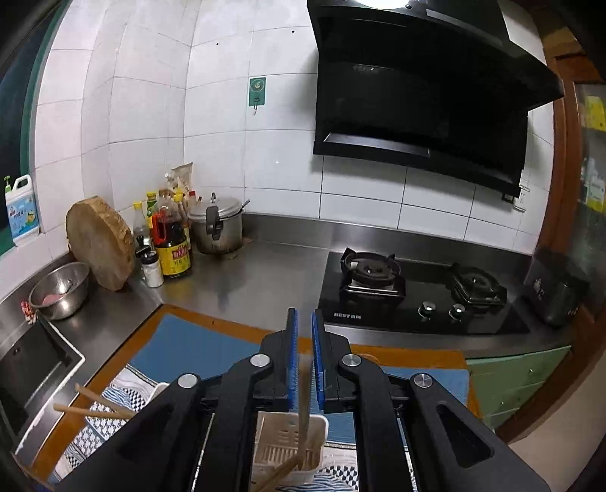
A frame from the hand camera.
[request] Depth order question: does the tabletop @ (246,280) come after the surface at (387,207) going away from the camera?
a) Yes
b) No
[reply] b) No
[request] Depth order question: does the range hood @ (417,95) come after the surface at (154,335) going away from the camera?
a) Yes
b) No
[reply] a) Yes
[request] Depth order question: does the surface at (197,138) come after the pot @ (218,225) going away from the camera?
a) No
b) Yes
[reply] b) Yes
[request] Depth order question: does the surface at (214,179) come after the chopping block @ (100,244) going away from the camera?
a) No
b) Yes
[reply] b) Yes
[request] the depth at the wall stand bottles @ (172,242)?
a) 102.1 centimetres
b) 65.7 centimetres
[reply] b) 65.7 centimetres
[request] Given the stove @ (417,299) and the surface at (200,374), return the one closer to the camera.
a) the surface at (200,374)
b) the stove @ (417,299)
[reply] a) the surface at (200,374)
